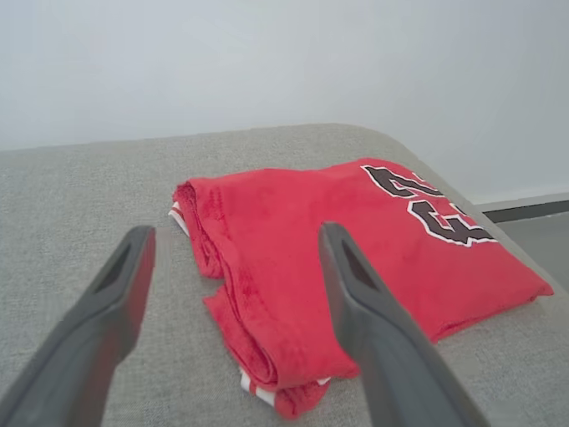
How far away from the viewer does the spot at pixel (293,160) sit? Reply in plain English.

Looking through the camera, the spot at pixel (293,160) is about 400 mm away.

Who's farther from the camera here, the spot at pixel (452,43) or the spot at pixel (398,206)? Reply in plain English.

Of the pair the spot at pixel (452,43) and the spot at pixel (398,206), the one farther out is the spot at pixel (452,43).

how far the spot at pixel (123,205) from the spot at pixel (335,191)
Reply in plain English.

The distance separating the spot at pixel (123,205) and the spot at pixel (335,191) is roughly 162 mm.

